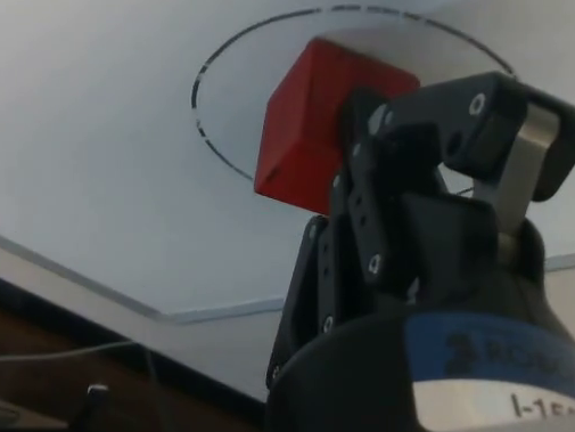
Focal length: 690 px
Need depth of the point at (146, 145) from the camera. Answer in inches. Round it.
Around 14 inches
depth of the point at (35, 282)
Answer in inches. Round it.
Around 23 inches
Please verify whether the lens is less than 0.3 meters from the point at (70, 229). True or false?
False
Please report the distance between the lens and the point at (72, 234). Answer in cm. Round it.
Around 48 centimeters
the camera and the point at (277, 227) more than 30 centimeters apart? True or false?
True
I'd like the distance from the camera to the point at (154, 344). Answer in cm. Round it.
Around 71 centimeters
